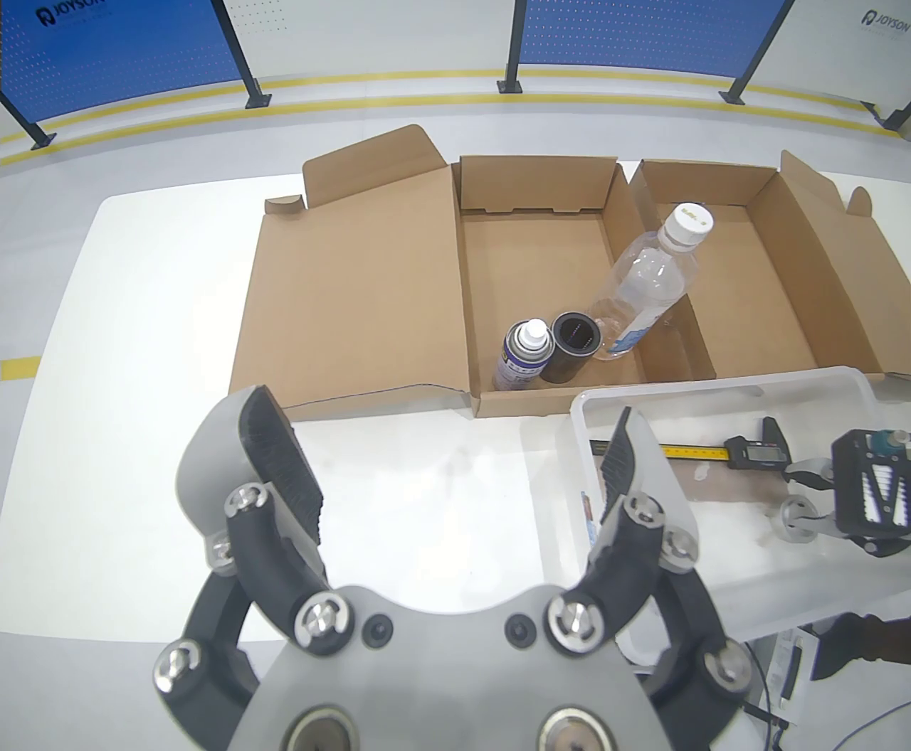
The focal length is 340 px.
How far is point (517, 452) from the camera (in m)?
0.361
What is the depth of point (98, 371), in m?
0.389
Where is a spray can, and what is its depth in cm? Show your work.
Pixel: (529, 340)
Endpoints: (502, 350), (547, 363)
Apparent size = √((547 − 502)² + (363 − 350)²) = 47 px
Real size ≈ 4.0 cm
Distance from the camera = focal length × real size / apparent size = 340 × 4.0 / 47 = 28.9 cm
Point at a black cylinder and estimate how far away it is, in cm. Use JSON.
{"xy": [577, 335], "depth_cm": 34.3}
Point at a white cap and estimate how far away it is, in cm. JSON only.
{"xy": [687, 225], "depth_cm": 23.5}
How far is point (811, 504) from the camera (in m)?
0.326
